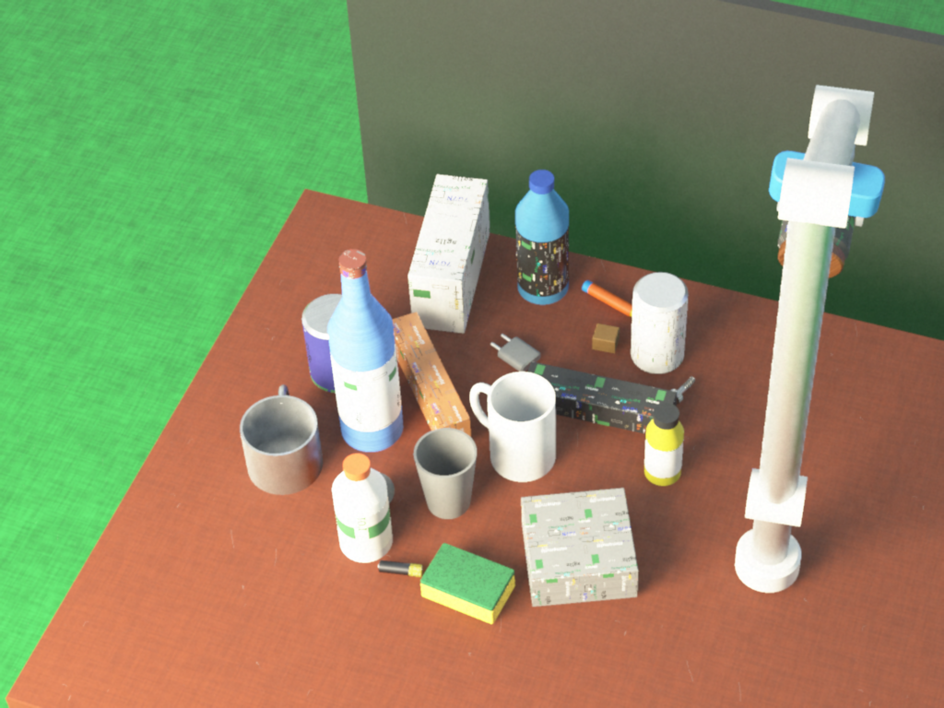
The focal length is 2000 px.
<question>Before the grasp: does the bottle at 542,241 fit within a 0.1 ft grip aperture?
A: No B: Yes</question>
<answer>A: No</answer>
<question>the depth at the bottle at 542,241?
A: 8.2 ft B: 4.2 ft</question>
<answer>A: 8.2 ft</answer>
